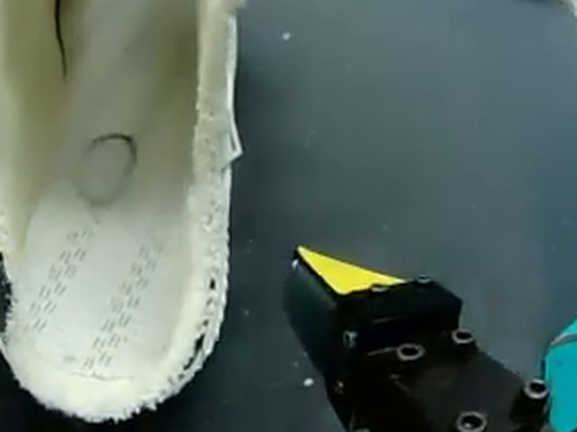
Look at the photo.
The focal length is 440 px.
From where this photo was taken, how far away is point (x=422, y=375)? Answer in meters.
0.074 m

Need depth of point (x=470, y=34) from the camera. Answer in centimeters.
28.8 cm

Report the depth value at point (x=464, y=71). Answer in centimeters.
26.5 cm

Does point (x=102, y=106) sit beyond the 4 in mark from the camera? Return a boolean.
True

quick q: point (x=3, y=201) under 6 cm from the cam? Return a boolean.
False

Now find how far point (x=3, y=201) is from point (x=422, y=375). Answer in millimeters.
128 mm

